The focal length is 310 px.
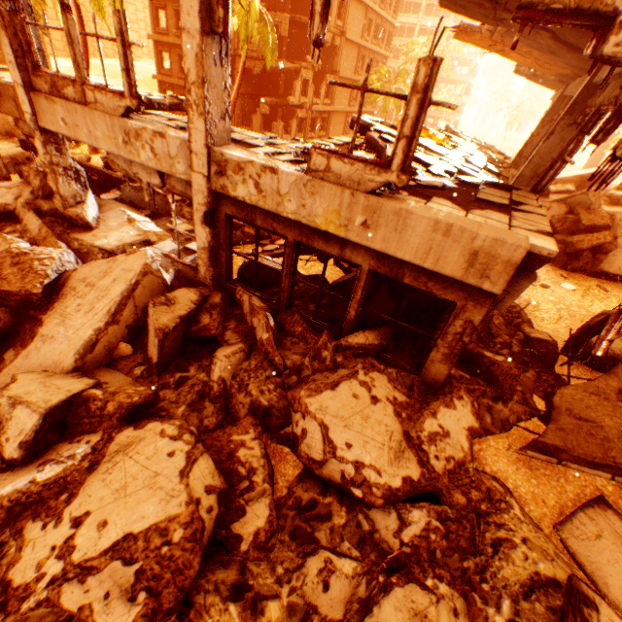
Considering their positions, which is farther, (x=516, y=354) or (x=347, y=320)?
(x=516, y=354)

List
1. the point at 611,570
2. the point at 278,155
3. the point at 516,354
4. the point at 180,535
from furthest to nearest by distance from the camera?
the point at 516,354, the point at 278,155, the point at 611,570, the point at 180,535

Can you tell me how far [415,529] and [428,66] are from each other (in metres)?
5.22

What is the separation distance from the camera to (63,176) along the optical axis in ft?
25.5

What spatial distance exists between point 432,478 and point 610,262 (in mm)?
13264

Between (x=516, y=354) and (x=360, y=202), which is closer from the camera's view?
(x=360, y=202)

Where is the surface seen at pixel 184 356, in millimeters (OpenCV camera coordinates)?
(-2397, 854, 5879)

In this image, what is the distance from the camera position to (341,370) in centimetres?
497

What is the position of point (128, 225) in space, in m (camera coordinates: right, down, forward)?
(-4.96, -2.32, 8.47)

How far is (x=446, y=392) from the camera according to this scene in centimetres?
524

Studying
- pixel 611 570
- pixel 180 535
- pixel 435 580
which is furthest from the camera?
pixel 611 570

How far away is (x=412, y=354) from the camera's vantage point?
5922 millimetres

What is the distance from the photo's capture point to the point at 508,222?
433 centimetres

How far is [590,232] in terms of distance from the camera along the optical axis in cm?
1232

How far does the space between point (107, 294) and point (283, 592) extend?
5.30 metres

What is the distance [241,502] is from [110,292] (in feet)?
14.4

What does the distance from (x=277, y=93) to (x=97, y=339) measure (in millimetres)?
36663

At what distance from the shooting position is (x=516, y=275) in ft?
13.8

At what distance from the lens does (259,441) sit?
4367 mm

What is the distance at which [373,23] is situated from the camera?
116ft

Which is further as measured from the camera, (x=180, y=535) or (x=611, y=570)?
(x=611, y=570)

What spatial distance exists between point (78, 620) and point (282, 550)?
1.81 meters

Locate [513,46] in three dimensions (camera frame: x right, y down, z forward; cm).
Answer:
(197, -257, 302)
